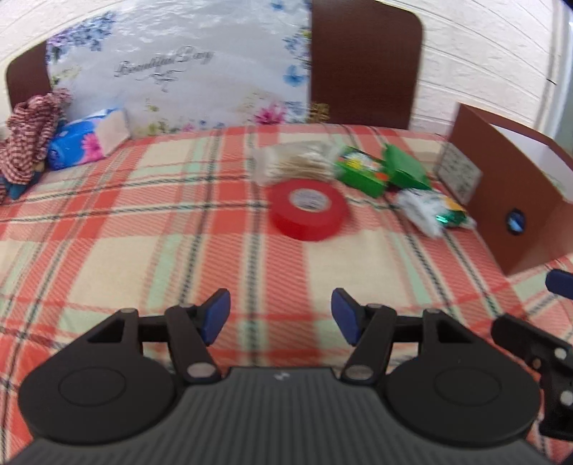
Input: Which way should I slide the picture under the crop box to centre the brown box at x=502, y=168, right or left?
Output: left
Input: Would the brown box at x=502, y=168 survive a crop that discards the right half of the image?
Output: no
